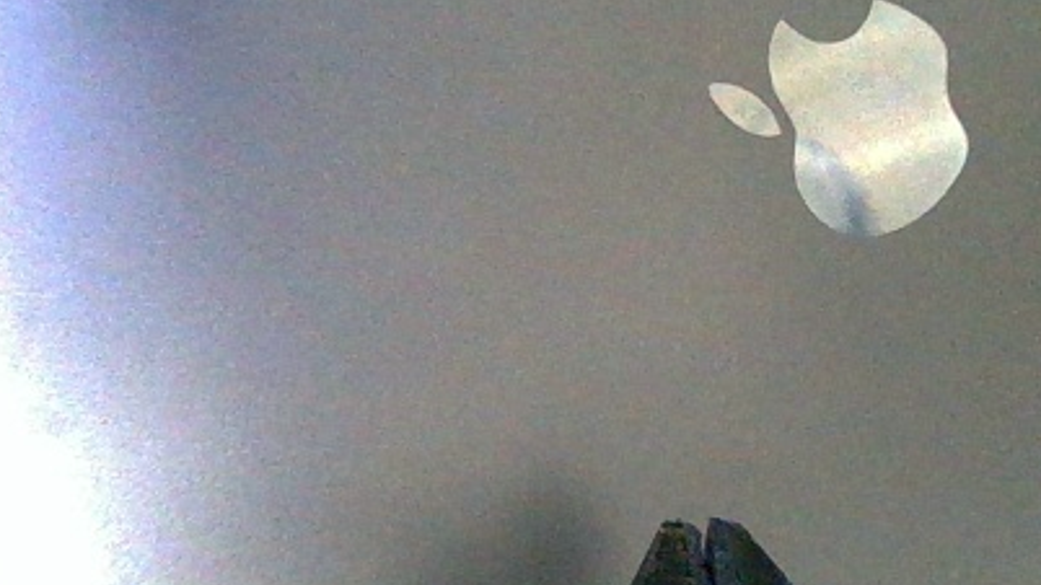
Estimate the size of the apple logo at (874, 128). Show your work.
True size ≈ 2.8 cm
Edge pixels: (852, 36), (898, 225)
Size in the image = √((898 − 852)² + (225 − 36)²) = 195 px
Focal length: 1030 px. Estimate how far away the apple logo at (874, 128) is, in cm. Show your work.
Depth = focal length × true size ÷ size in the image = 1030 × 2.8 ÷ 195 = 14.8 cm
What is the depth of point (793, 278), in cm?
14.0
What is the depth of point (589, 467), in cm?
12.5
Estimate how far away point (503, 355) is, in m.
0.12
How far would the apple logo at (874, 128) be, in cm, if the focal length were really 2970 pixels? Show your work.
Depth = focal length × true size ÷ size in the image = 2970 × 2.8 ÷ 195 = 42.6 cm
